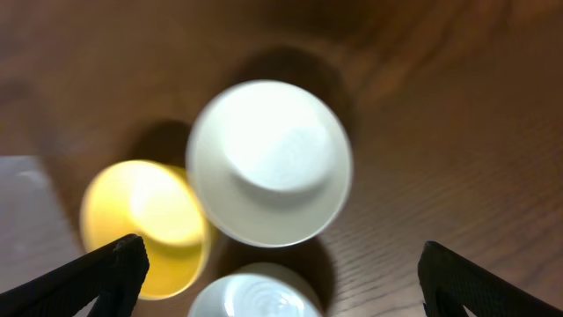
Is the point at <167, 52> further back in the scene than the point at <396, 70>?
Yes.
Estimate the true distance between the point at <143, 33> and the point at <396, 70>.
0.222 m.
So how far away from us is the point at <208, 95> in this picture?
0.251 m.
